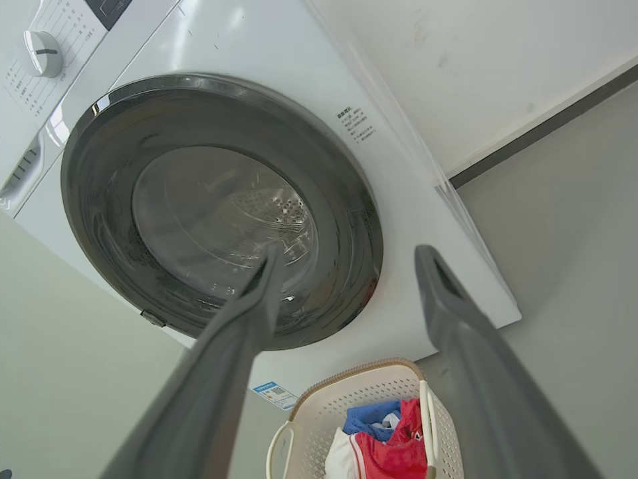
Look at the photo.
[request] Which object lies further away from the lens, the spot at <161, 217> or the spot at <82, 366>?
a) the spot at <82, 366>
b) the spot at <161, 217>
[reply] a) the spot at <82, 366>
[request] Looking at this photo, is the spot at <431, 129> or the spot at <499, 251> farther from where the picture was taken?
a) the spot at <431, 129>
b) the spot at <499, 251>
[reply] a) the spot at <431, 129>
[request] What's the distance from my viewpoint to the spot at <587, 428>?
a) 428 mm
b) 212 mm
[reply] a) 428 mm
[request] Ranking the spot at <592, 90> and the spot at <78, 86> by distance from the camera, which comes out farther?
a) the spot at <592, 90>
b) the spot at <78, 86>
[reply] a) the spot at <592, 90>
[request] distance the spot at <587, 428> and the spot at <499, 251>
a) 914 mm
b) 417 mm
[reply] b) 417 mm
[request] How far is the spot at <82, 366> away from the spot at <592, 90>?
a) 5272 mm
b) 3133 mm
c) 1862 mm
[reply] c) 1862 mm
